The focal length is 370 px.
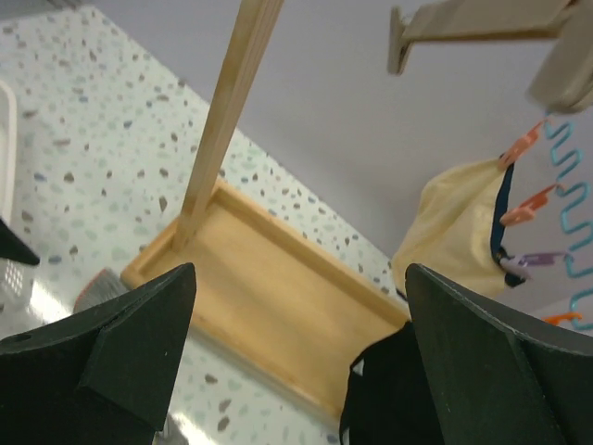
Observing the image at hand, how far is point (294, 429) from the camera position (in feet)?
1.732

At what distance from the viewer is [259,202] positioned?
717mm

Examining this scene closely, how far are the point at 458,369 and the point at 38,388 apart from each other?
9.6 centimetres

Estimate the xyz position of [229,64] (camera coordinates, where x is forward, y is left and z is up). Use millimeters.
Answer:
(315, 65, 142)

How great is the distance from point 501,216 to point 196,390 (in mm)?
459

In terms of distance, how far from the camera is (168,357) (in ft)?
0.389

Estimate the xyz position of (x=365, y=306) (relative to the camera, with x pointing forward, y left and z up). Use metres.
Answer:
(0.683, -0.115, -0.146)

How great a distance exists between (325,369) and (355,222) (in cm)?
31.6

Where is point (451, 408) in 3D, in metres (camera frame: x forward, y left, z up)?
(0.104, -0.043, -0.052)

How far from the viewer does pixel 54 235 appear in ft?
1.727

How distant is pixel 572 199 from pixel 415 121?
282 millimetres

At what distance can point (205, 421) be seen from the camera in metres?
0.486

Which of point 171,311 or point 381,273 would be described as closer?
point 171,311

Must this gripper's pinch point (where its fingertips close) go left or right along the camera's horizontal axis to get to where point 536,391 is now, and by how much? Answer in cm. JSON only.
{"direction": "right", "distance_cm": 4.4}

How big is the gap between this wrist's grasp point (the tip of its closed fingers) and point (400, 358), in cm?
33.9

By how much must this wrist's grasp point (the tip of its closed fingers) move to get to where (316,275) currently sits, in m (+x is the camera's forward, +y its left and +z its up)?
(0.527, -0.025, -0.070)

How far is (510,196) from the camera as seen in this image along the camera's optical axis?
0.453 m

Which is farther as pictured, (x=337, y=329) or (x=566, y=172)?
(x=337, y=329)

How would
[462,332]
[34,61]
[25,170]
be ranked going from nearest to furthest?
1. [462,332]
2. [25,170]
3. [34,61]

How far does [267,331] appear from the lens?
583mm

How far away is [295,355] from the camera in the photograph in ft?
1.908

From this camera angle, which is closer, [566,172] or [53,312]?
[566,172]

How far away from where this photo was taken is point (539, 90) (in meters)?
0.137

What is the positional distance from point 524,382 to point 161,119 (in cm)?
76.8

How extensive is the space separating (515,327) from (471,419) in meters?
0.029

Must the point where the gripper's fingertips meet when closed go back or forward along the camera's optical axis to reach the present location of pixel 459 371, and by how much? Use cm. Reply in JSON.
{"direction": "back", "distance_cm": 5.1}

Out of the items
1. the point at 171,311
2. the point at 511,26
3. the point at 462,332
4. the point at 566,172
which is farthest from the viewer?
the point at 566,172
